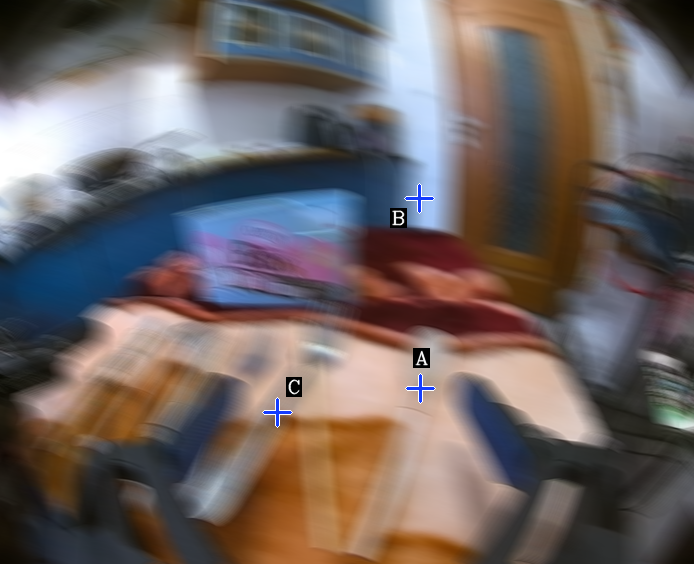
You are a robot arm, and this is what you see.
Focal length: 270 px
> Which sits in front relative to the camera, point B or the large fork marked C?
the large fork marked C
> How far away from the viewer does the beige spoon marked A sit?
approximately 0.156 metres
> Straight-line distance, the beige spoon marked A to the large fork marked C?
approximately 0.092 metres
